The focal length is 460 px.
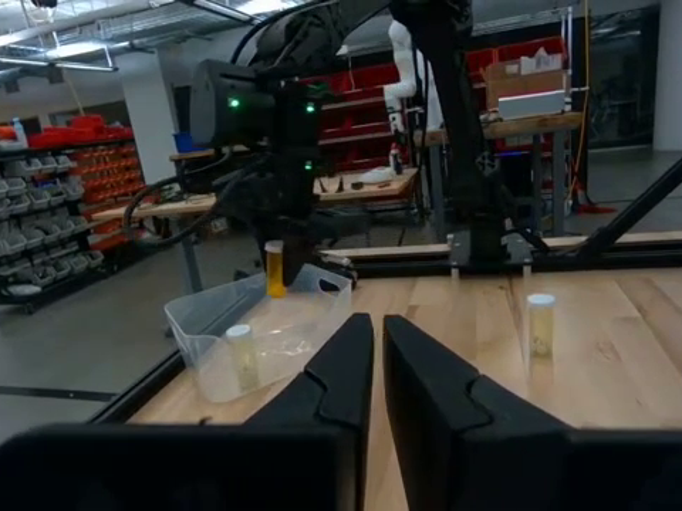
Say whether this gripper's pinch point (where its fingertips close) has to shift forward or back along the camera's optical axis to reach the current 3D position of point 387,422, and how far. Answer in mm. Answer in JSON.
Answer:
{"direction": "forward", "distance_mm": 308}

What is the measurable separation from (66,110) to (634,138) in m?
6.01

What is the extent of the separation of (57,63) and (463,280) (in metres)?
5.05

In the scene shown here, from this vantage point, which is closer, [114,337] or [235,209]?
[235,209]

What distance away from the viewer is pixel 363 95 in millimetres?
3481

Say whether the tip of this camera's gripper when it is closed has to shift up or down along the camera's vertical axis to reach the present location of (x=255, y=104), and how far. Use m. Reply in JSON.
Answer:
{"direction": "up", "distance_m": 0.161}

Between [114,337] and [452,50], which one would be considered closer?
[452,50]

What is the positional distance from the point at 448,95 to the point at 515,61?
210.4cm

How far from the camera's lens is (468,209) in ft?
2.34

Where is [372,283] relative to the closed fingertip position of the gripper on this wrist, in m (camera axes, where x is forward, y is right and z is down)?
(0.656, 0.042, 0.026)

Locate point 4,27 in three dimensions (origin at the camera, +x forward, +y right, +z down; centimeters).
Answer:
(378.7, -277.5, -188.2)

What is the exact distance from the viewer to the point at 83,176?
325.3cm

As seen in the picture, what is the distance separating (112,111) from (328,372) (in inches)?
216.56

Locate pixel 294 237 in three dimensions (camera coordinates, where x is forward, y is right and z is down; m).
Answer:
(0.494, -0.050, -0.019)

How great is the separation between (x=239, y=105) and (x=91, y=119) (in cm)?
354.6

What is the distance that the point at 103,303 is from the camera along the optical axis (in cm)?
301.0

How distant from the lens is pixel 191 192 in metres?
2.60

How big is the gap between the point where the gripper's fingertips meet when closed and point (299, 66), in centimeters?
38.8

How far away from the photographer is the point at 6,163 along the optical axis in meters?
2.80

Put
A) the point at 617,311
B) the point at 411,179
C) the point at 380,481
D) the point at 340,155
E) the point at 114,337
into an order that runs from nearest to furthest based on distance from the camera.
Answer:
the point at 380,481, the point at 617,311, the point at 411,179, the point at 114,337, the point at 340,155

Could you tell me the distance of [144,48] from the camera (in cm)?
457.9

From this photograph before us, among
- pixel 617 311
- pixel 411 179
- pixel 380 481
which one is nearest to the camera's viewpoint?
pixel 380 481

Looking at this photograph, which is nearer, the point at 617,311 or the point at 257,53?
the point at 257,53

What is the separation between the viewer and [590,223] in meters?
3.31

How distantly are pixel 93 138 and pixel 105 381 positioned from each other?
208.8 cm

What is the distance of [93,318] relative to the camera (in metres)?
2.77

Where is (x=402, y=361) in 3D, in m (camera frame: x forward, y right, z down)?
(0.084, 0.011, 0.019)
